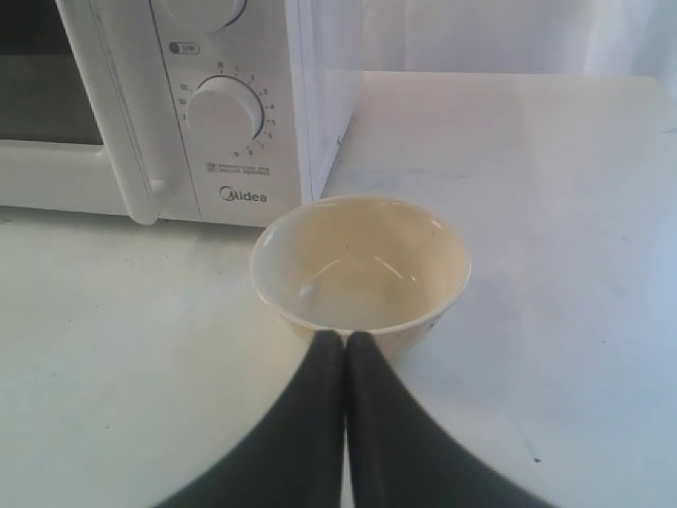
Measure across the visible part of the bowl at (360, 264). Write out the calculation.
True size: about 12.6 cm
Opposite edges: (255, 246), (458, 294)
Size in the image = sqrt((458 - 255)^2 + (294 - 246)^2) = 209 px
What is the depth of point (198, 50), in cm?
32.0
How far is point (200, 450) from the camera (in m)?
0.283
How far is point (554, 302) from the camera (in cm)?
36.9
